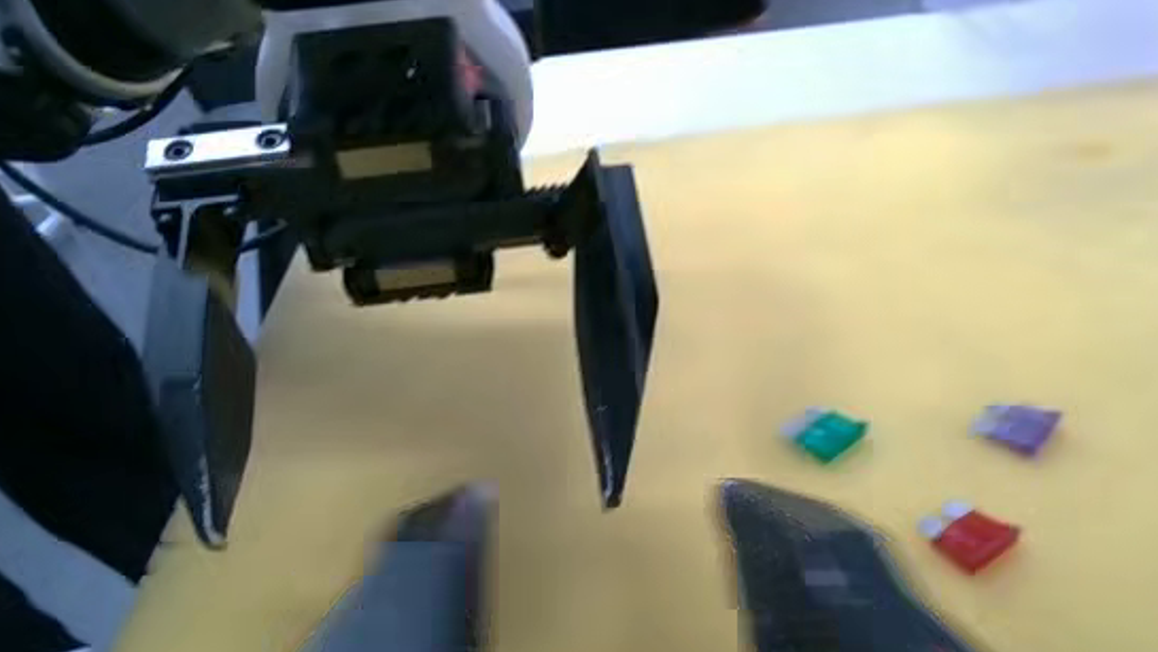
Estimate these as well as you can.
**Question:** Please compute the straight-line distance between the purple-grey fuse seen at [1023, 427] and the green fuse seen at [823, 430]. (in inches) Answer in a sentence.
**Answer:** From the purple-grey fuse seen at [1023, 427] to the green fuse seen at [823, 430] it is 2.2in.

**Question:** How far away from the viewer does the purple-grey fuse seen at [1023, 427] sit, in inches? Answer in a sentence.
**Answer:** The picture puts the purple-grey fuse seen at [1023, 427] at a depth of 9.2in.

**Question:** Compute the depth of the green fuse seen at [823, 430] in camera coordinates. (in inches) Answer in a sentence.
**Answer:** In this image, the depth of the green fuse seen at [823, 430] is roughly 9.6in.

**Question:** For a two-finger grasp, how wide is the red fuse seen at [969, 536], in inches? Answer in a sentence.
**Answer:** The red fuse seen at [969, 536] is roughly 0.7in across.

**Question:** Tell me how far into the scene the red fuse seen at [969, 536] sits, measured from the camera. (in inches) Answer in a sentence.
**Answer:** From where the picture was taken, the red fuse seen at [969, 536] is about 8.2in away.

